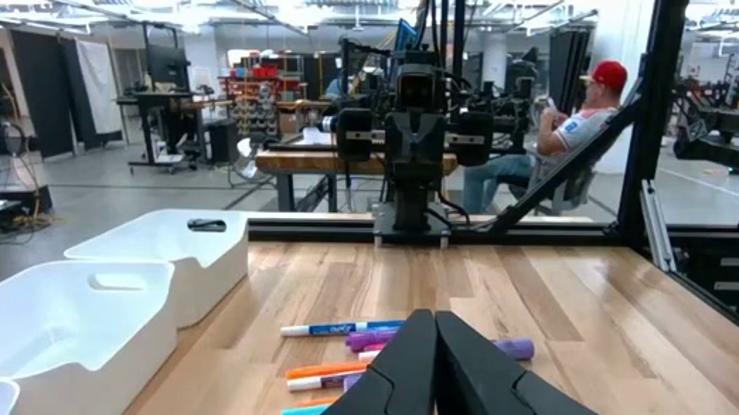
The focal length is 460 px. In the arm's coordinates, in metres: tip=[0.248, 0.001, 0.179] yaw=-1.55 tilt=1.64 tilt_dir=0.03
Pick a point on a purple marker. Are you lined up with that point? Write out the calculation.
Purple marker: pixel (358, 339)
Where the gripper would land, going straight down: below the picture
Offset right in the picture ≈ -0.050 m
Offset up in the picture ≈ 0.314 m
Picture right, in the arm's axes = (cos(yaw), sin(yaw)) = (cos(-1.55), sin(-1.55)) = (0.021, -1.000)
Picture up, in the arm's axes = (-sin(yaw), cos(yaw)) = (1.000, 0.021)
Move = offset right × picture right + offset up × picture up = -0.050 × (0.021, -1.000) + 0.314 × (1.000, 0.021) = (0.313, 0.057) m
New position = tip + move = (0.248, 0.001) + (0.313, 0.057) = (0.561, 0.058) m
Distance to move = √(0.313² + 0.057²) = 0.318 m
Lined up (within 0.02 m)? 0.318 ≥ 0.02, so no
